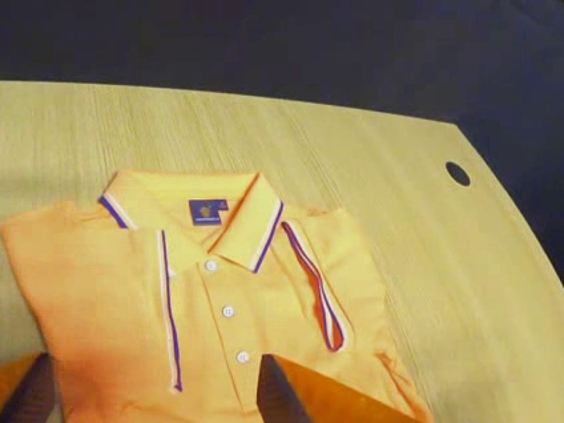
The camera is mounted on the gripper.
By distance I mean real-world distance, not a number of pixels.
distance the spot at <250, 91> to the spot at <305, 301> ... 0.337 m
the spot at <250, 91> depth from viewpoint ... 0.559 m
nearer to lens (the spot at <136, 358> / the spot at <68, 79>) ... the spot at <136, 358>
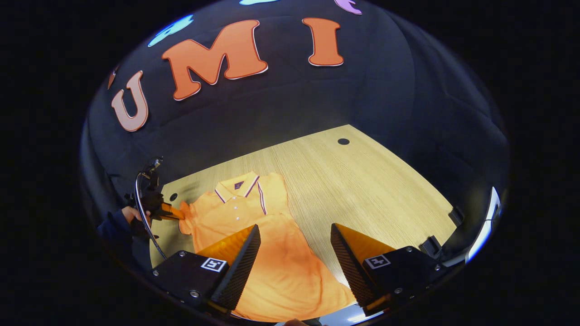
distance the spot at <376, 76> to the spot at <177, 155> ... 1.017 m
the spot at <259, 215> depth from viewpoint ... 0.366 m
nearer to lens (the spot at <258, 121> / the spot at <407, 170>) ... the spot at <407, 170>
